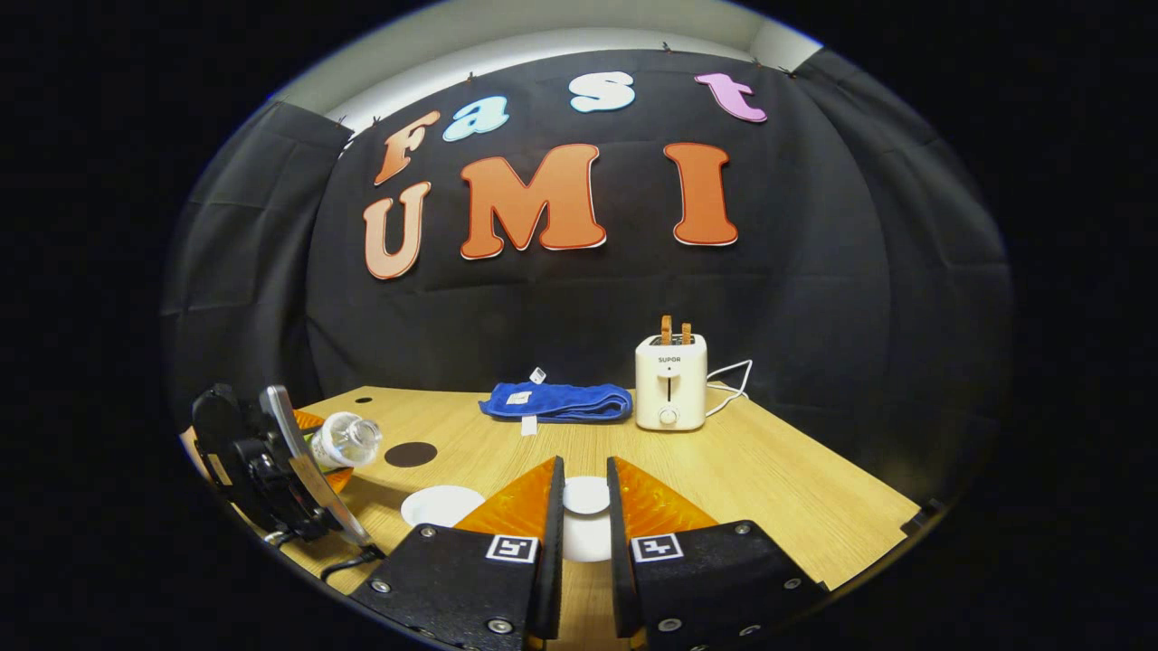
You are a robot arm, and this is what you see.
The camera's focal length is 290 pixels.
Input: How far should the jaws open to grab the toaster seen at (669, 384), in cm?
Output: Width-wise, the toaster seen at (669, 384) comes in at 11.2 centimetres.
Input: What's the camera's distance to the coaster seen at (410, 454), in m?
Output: Measured from the camera, the coaster seen at (410, 454) is 0.368 metres away.
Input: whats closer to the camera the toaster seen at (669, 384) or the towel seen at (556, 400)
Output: Between the toaster seen at (669, 384) and the towel seen at (556, 400), the lens is nearest to the toaster.
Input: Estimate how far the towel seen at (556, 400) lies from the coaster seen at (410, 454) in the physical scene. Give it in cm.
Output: Going straight from the coaster seen at (410, 454) to the towel seen at (556, 400) covers 30.4 centimetres.
